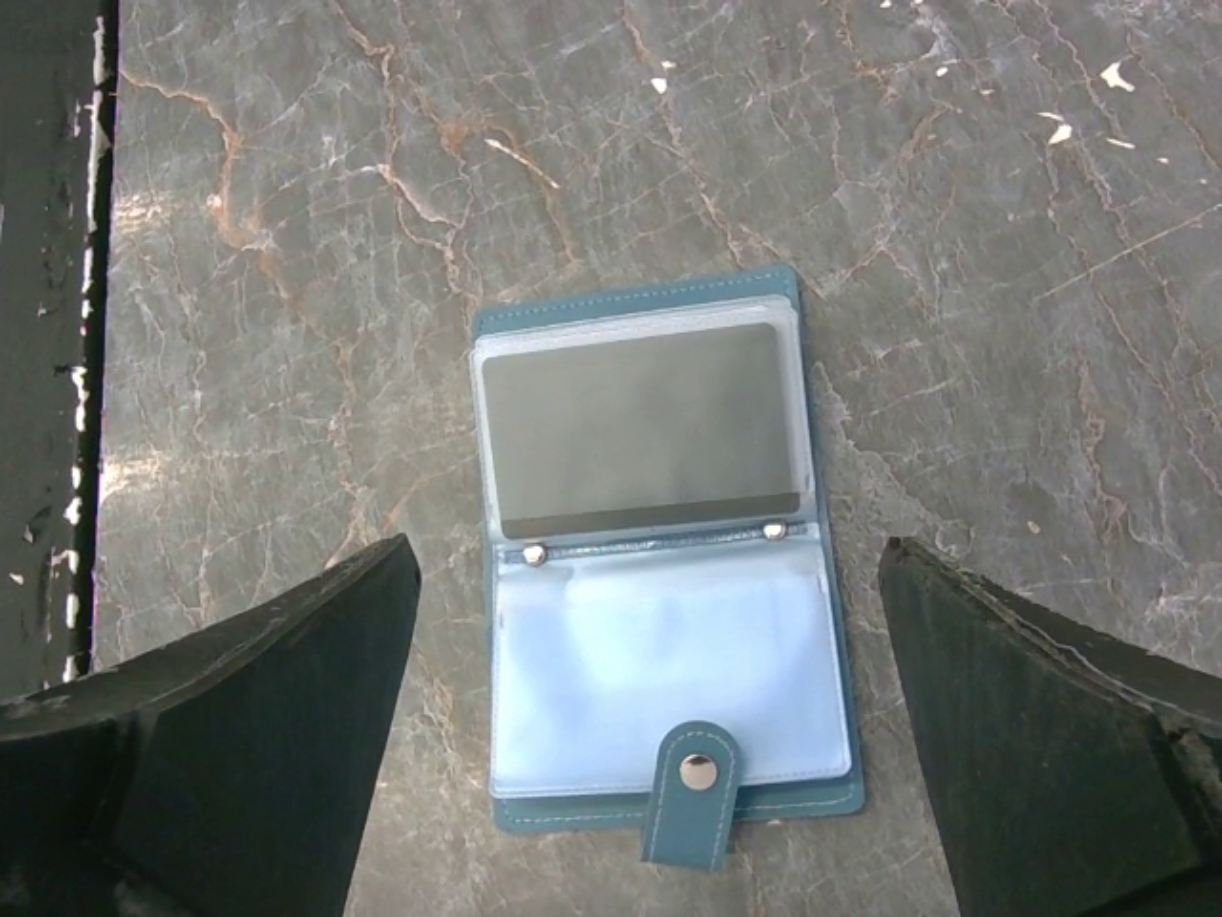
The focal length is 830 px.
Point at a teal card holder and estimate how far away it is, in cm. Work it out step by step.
Location: (667, 612)
Endpoints: (613, 291), (688, 865)
Size in pixels = √((688 - 613)² + (865 - 291)²) = 579 px
Real size ≈ 16.5 cm
Depth = focal length · real size / size in pixels = 830 · 16.5 / 579 = 23.7 cm
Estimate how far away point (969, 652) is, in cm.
10.9
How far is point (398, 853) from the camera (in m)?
0.242
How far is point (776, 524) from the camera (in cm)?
23.5
